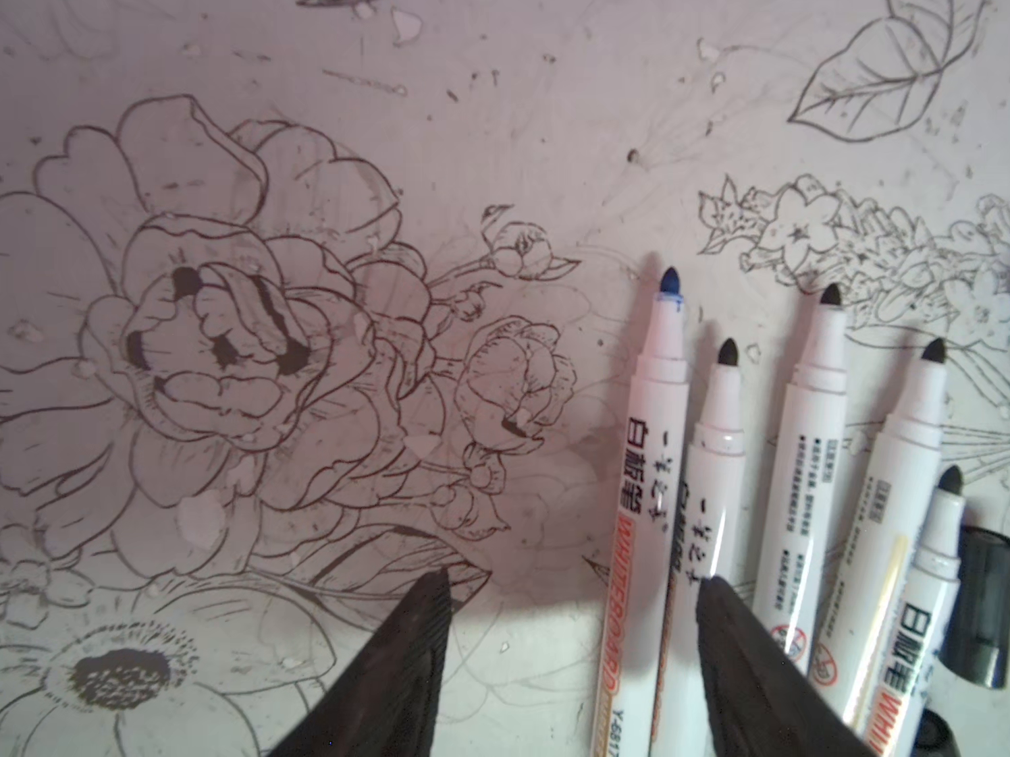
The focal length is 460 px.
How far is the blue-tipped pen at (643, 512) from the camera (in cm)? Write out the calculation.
Real span ≈ 1.4 cm
Opposite edges: (616, 510), (677, 516)
Span in pixels = √((677 − 616)² + (516 − 510)²) = 61 px
Distance = focal length × real span / span in pixels = 460 × 1.4 / 61 = 10.6 cm
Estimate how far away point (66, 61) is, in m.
0.101
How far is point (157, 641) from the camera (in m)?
0.111
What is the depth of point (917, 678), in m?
0.112
